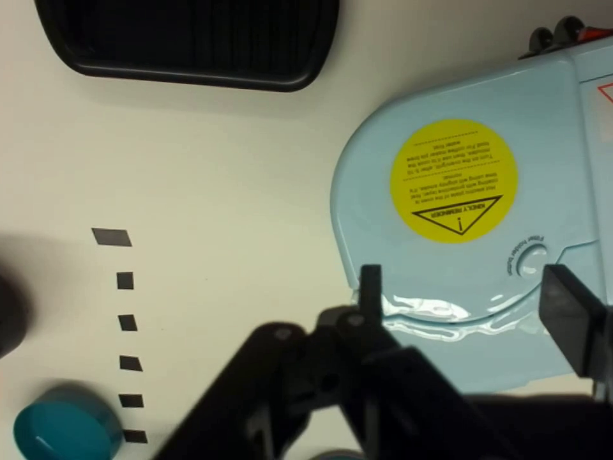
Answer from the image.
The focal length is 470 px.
will need to grip the yellow sticker, how wide is it
(in cm) No need to be exact. Answer in JSON.
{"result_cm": 6}
distance camera the round pale blue button
(in cm) No need to be exact. Answer in JSON.
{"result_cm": 25}
Quick one: depth of the yellow sticker? (in cm) No need to be exact. Answer in JSON.
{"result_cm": 24}
